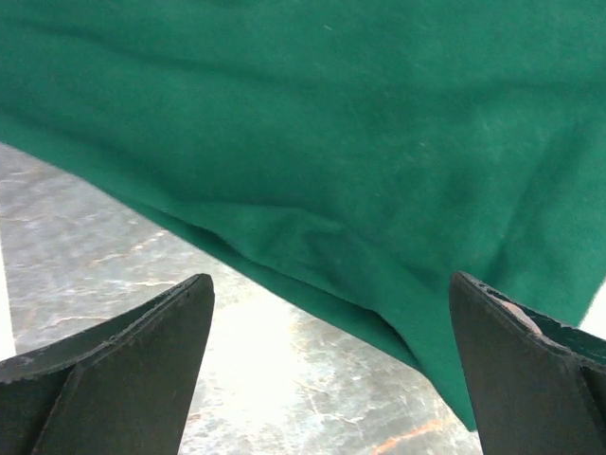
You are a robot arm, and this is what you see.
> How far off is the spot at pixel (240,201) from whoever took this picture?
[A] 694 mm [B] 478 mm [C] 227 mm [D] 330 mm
[C] 227 mm
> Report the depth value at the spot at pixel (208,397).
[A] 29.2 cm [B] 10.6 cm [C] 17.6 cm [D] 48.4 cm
[A] 29.2 cm
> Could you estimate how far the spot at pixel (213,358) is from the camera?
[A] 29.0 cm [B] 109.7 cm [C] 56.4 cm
[A] 29.0 cm
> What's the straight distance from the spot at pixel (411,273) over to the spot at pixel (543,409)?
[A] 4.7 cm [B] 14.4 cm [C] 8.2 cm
[B] 14.4 cm
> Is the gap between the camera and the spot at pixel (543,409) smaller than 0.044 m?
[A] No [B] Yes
[A] No
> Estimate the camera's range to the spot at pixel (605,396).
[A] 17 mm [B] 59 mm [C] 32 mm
[B] 59 mm
